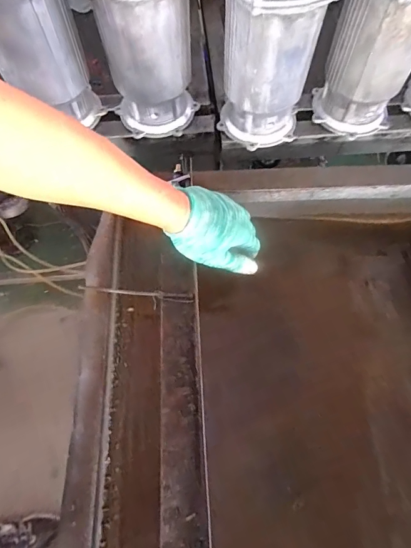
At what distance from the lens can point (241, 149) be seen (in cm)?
62.7

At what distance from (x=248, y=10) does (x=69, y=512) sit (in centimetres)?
59.5

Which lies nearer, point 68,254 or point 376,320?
point 376,320

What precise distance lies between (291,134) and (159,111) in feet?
0.734

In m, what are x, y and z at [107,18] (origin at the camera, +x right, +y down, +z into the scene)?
(-0.117, -0.307, 0.423)

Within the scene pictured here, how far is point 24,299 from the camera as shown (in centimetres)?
138.4

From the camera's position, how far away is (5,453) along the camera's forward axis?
123.4 cm

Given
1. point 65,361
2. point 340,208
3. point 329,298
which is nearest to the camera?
point 340,208

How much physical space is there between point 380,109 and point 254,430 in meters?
0.572

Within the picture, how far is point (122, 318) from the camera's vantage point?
54.5cm

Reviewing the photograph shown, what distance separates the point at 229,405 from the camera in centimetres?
64.7

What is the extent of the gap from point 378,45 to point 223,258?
13.76 inches

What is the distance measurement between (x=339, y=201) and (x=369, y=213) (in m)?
0.076

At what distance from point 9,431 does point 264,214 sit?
1149mm

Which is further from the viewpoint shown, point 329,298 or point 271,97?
point 329,298

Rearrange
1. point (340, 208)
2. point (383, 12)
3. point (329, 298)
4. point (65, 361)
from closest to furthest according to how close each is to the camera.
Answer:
point (383, 12)
point (340, 208)
point (329, 298)
point (65, 361)

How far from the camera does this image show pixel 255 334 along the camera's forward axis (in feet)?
2.343

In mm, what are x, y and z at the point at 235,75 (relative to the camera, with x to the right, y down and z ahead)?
(43, -282, 503)

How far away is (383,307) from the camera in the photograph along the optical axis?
0.677 metres

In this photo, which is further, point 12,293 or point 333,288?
point 12,293

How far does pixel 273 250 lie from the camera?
751mm

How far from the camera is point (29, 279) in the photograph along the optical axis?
1199mm

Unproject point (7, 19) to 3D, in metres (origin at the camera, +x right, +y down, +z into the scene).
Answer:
(-0.236, -0.304, 0.424)
